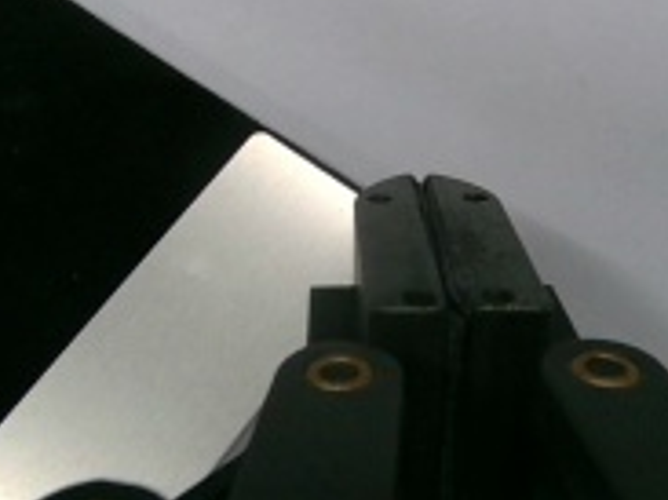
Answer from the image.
| camera proximity the spot at pixel (330, 355) vs the spot at pixel (312, 1) | spot at pixel (330, 355) |
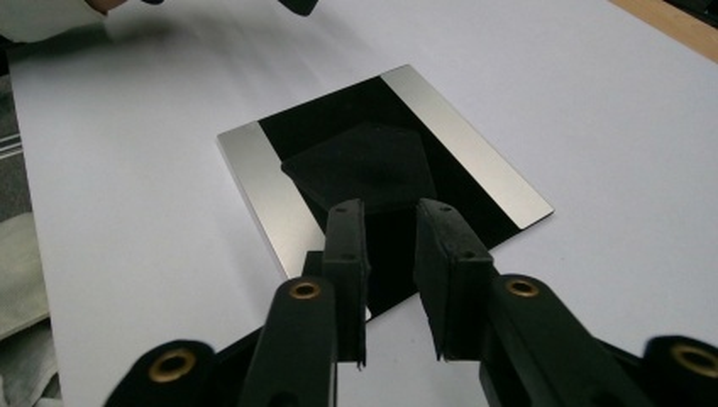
| camera proximity the spot at pixel (454, 245) vs the spot at pixel (466, 43) | spot at pixel (454, 245) |
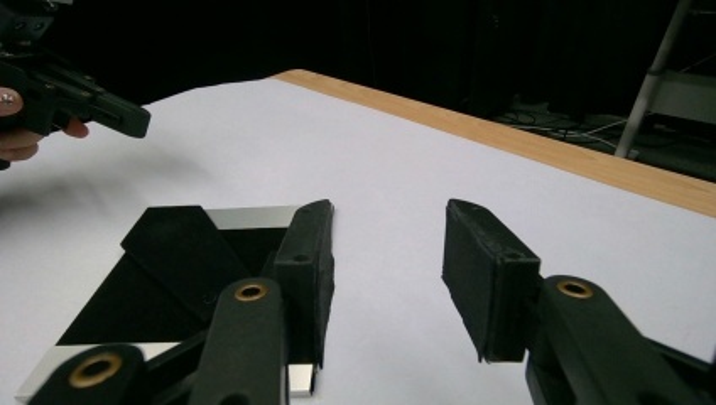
| camera proximity the spot at pixel (108, 248) vs the spot at pixel (617, 181) | spot at pixel (108, 248) |
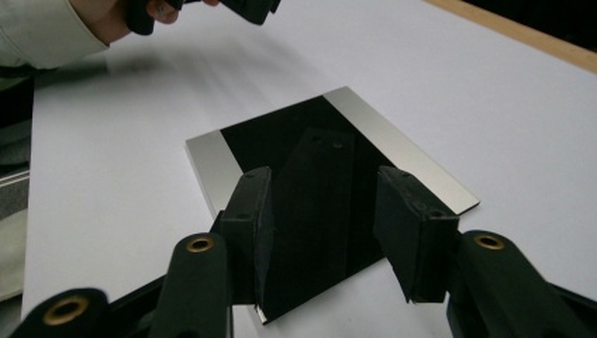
| camera proximity the spot at pixel (342, 71) vs the spot at pixel (289, 124) | spot at pixel (289, 124) |
